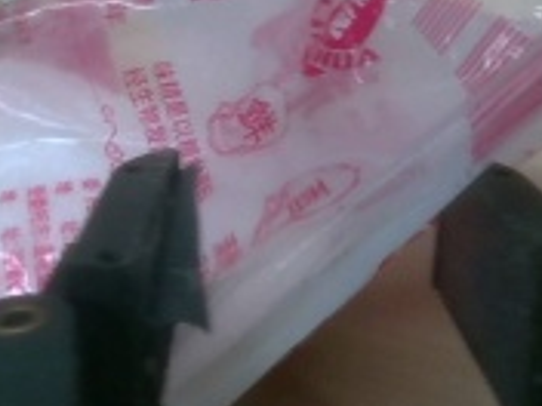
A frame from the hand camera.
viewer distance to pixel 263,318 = 3.4 in
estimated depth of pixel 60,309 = 2.7 in
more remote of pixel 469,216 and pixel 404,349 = Pixel 404,349
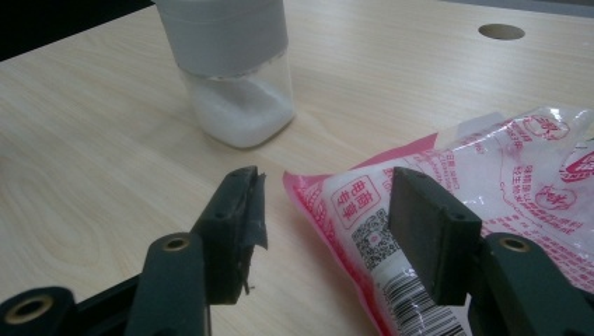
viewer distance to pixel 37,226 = 8.4 in
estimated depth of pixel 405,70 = 12.6 in
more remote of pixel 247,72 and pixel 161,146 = Pixel 161,146
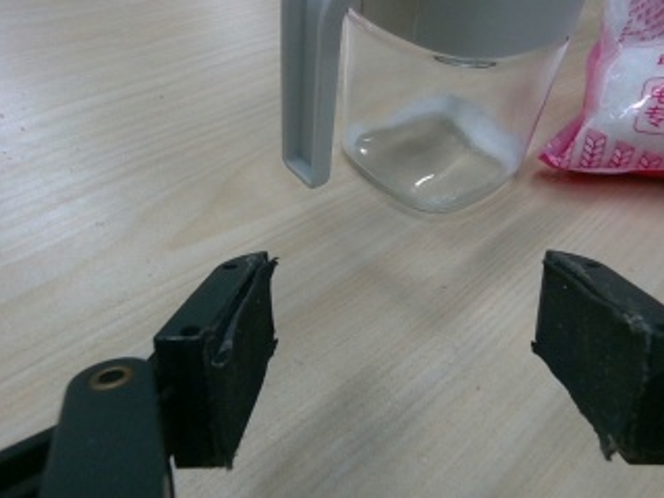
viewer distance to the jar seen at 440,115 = 6.2 in
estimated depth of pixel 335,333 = 5.8 in
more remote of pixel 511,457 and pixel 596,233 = Pixel 596,233
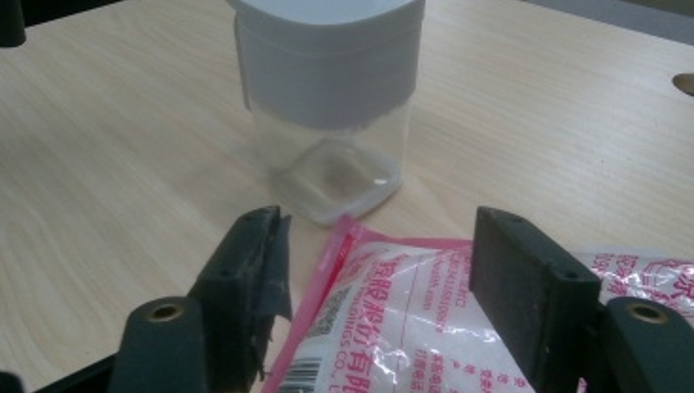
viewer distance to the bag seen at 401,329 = 5.1 in
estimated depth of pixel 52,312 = 7.6 in
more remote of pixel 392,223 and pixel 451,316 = Pixel 392,223
